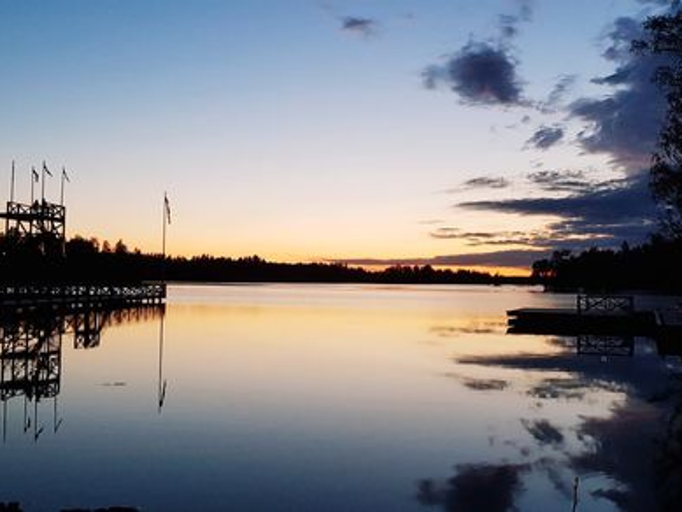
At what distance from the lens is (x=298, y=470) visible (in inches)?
569

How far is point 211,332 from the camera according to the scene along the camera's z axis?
181 ft

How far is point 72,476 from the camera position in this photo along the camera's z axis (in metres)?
13.8

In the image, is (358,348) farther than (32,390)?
Yes

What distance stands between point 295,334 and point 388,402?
32.5 metres

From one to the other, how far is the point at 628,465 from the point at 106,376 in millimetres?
21727

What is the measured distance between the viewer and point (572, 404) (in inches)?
881

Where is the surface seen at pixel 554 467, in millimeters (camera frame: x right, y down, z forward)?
(4500, 4447, 14454)

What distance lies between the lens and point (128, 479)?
13518mm

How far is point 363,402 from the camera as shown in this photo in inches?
943

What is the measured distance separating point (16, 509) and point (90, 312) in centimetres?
6518

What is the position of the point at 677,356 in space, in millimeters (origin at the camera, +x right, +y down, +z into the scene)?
(16939, 5081, 34460)

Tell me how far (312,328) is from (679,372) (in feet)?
125

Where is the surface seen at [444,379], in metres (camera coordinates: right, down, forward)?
(4.39, 5.25, 29.23)

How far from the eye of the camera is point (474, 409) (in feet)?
72.2

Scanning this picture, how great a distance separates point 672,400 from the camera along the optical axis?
21.9m

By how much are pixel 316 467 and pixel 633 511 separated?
639cm

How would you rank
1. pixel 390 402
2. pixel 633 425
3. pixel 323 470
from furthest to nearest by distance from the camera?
pixel 390 402
pixel 633 425
pixel 323 470

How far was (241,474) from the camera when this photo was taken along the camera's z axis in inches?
554

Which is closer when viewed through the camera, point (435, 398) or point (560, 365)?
point (435, 398)

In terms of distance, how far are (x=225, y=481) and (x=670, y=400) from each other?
15.3 meters

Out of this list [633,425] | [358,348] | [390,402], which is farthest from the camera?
[358,348]

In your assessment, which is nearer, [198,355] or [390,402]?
[390,402]
